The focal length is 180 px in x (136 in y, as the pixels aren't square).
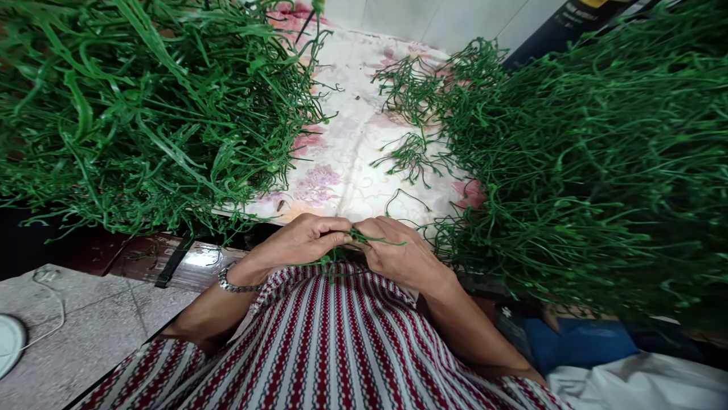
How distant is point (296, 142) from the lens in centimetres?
30.0

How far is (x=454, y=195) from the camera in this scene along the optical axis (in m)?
0.341

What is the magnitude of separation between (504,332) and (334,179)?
0.934 m

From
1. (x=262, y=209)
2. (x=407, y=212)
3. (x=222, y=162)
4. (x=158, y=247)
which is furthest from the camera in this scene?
(x=158, y=247)

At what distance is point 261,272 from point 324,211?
0.137 m

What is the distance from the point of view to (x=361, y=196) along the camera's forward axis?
0.300m

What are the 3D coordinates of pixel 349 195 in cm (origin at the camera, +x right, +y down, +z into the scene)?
(-2.4, -1.9, 28.9)

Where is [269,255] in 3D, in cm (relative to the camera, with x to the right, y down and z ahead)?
(-9.5, 6.8, 16.9)

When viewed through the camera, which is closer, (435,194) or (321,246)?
(321,246)

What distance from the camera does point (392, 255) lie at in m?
0.191

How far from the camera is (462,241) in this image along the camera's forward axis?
0.296 metres

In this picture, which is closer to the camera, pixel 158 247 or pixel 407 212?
pixel 407 212

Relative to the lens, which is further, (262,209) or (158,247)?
(158,247)

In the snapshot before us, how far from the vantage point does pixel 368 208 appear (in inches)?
11.68

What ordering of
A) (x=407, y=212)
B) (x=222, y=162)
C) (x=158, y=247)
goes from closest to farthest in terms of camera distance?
(x=222, y=162) → (x=407, y=212) → (x=158, y=247)

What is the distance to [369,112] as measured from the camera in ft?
1.175

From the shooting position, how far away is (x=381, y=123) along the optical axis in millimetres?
357

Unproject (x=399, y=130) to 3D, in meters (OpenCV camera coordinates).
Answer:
(0.065, -0.190, 0.359)

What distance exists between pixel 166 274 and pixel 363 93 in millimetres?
776

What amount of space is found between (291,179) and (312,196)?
5.2 centimetres

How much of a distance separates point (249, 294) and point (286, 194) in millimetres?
181

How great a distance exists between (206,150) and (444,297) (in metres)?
0.329

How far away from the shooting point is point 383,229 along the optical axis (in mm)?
209
